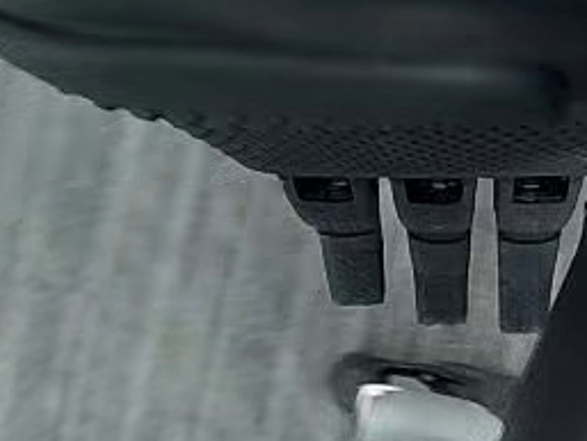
Hey, which is nearer the camera, the spot at pixel 195,101 or the spot at pixel 515,289?
the spot at pixel 195,101
The spot at pixel 291,302 is how far from the camera?
61.0 centimeters
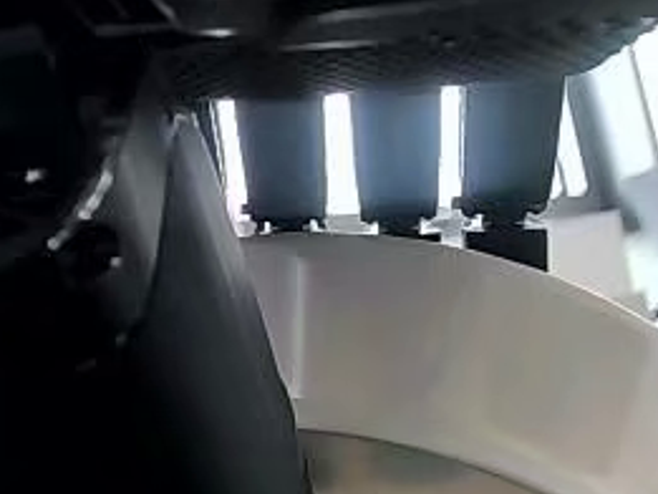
Hey, which is nearer the camera, the spot at pixel 475,56 or the spot at pixel 366,376?
the spot at pixel 475,56
The spot at pixel 581,61 is how far from the camera?
8.1 centimeters
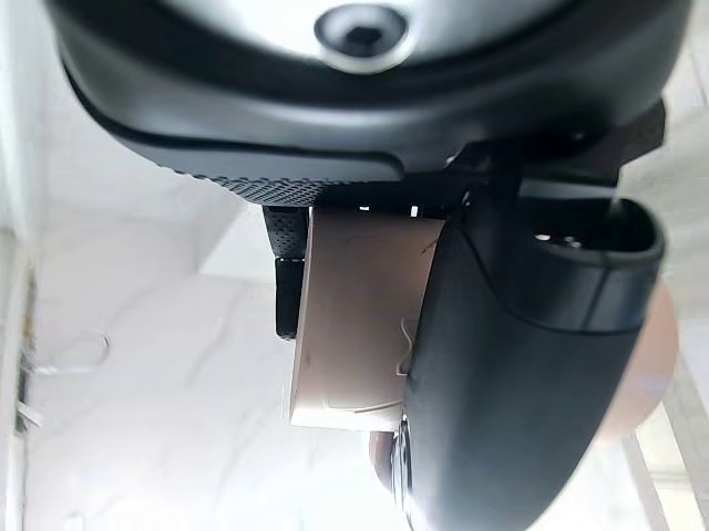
Hey, which is nearer the camera, the spot at pixel 263,185 or the spot at pixel 337,134?
the spot at pixel 337,134
The spot at pixel 504,428 is how far from the camera?
6.0 centimeters
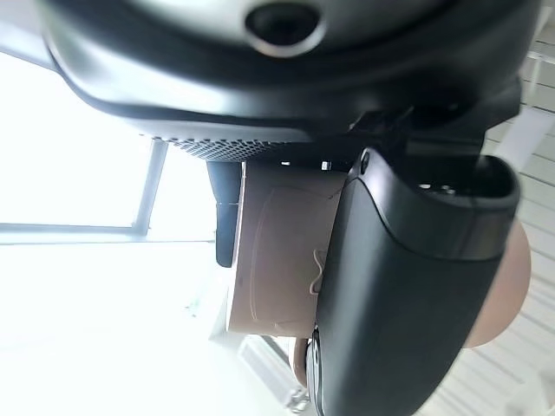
Hey, which is nearer the camera, the spot at pixel 518,243 or the spot at pixel 170,85?
the spot at pixel 170,85
The spot at pixel 281,181 is how far from the camera?
9.1 centimeters
